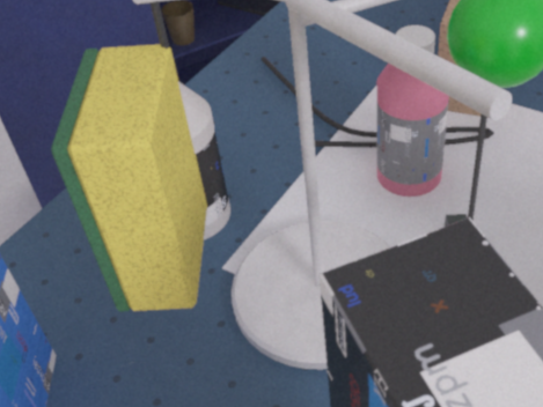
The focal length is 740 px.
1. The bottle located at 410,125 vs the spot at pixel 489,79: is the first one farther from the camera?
Yes.
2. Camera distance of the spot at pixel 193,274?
35.9 cm.
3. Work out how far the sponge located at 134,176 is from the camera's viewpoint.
29.7 cm.
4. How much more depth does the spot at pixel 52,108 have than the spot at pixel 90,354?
96.0 cm.
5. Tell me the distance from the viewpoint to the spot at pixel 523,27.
41.7 cm.
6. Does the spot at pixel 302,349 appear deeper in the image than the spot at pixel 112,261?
Yes.
